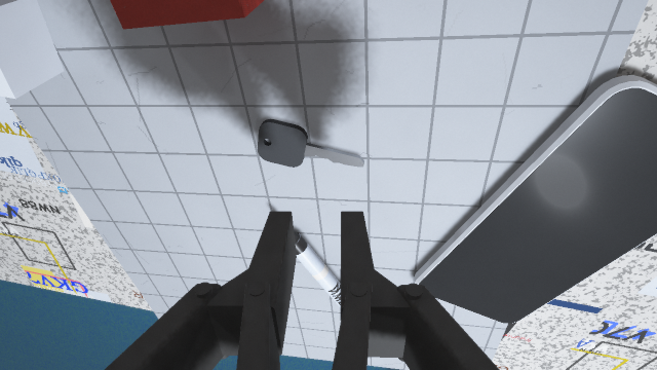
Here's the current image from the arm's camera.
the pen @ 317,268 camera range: 22.6 cm
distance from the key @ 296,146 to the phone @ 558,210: 12.7 cm
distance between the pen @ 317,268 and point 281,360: 230.6 cm
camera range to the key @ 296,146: 17.7 cm
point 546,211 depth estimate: 17.2 cm
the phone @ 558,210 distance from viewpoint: 17.1 cm
